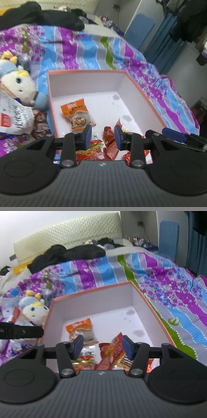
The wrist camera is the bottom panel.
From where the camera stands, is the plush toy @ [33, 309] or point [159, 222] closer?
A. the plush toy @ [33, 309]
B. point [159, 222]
A. the plush toy @ [33, 309]
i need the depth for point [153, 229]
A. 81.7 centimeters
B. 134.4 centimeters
B. 134.4 centimeters
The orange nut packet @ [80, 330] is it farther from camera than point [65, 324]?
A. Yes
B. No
B. No
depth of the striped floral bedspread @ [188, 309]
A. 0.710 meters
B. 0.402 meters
B. 0.402 meters
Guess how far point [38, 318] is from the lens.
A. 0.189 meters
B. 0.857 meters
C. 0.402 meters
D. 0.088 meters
C. 0.402 meters
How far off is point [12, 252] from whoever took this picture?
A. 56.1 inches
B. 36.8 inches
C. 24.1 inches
A. 56.1 inches
